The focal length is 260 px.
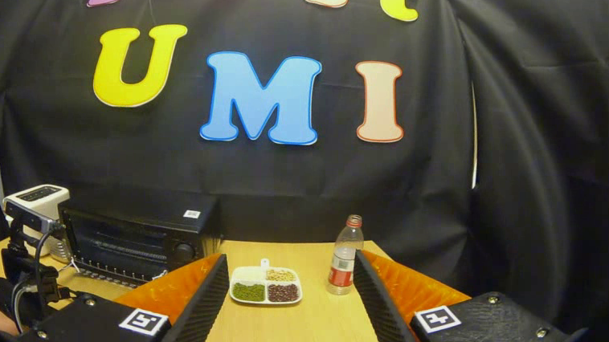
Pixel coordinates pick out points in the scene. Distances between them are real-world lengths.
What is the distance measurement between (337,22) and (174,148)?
27.33 inches

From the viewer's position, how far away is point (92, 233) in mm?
431

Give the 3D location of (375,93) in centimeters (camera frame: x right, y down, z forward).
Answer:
(22.8, -27.3, 76.1)

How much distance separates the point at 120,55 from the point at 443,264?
141.0 centimetres

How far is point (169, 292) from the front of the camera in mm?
96

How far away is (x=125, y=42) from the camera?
1.924 feet

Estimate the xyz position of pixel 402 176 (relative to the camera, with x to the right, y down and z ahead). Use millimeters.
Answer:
(323, 24, 812)

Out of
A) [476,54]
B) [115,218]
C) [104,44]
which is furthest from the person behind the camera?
[476,54]

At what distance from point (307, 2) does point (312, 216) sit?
79.3cm

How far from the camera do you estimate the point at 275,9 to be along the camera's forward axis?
2.206ft

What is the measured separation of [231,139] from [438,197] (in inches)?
28.30

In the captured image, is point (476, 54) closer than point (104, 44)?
No

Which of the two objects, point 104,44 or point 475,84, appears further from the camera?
point 475,84

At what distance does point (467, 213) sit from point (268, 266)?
727mm

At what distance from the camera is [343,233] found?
1.652 ft

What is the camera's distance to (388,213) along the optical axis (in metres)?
0.82

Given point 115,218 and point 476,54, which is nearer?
point 115,218

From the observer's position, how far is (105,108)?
0.61 m

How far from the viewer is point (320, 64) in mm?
720

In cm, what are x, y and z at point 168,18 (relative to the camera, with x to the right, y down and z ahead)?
(-43.9, -55.4, 60.9)

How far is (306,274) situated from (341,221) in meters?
0.24

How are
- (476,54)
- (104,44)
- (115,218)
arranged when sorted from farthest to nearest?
(476,54)
(104,44)
(115,218)

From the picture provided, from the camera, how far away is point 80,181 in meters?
0.64
